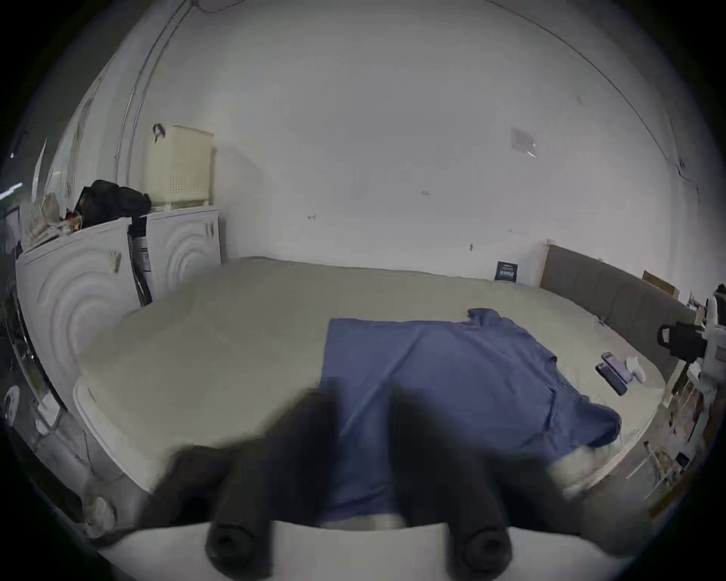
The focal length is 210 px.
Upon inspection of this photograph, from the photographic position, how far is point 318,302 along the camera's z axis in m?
0.714

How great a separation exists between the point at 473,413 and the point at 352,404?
0.729 feet

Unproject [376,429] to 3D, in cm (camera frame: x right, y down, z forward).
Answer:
(1.8, 19.7, 26.6)

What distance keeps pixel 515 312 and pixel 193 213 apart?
1.615 meters

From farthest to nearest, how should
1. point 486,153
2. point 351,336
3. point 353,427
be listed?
point 486,153 > point 351,336 > point 353,427

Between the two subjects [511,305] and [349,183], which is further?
[349,183]

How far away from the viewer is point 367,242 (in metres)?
1.226

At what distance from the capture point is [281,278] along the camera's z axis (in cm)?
90.1

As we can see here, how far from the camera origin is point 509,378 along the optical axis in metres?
0.396

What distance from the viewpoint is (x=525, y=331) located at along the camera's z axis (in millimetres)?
556

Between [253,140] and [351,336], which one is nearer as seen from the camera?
[351,336]

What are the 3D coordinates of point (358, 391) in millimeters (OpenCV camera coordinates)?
(-9, 183, 366)

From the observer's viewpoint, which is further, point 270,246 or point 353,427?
point 270,246

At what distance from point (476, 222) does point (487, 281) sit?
367 mm

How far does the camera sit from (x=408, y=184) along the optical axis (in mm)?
1099

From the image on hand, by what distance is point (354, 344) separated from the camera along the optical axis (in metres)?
0.500

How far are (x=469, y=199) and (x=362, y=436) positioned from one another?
130.3 cm

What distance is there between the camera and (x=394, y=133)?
0.994m

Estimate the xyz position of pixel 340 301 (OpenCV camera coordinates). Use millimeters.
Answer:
(-79, 35, 731)

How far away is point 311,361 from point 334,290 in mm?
430

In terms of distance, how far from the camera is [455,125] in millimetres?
944

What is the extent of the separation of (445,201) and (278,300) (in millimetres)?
1039

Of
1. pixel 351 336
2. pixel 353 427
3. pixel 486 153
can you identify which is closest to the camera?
pixel 353 427
